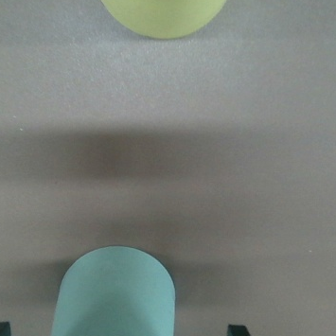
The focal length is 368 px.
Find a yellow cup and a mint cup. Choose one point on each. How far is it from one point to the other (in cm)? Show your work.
Yellow cup: at (164, 0), depth ≈ 15.0 cm
Mint cup: at (117, 331), depth ≈ 16.1 cm
Gap in the image plane ≈ 14.2 cm
Depth gap = 16.1 - 15.0 = 1.1 cm
Straight-line distance = sqrt(gap in the image plane^2 + depth gap^2) = sqrt(14.2^2 + 1.1^2) = 14.2 cm
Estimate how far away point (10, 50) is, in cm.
19.6
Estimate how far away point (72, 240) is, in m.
0.23
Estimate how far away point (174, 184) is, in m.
0.22
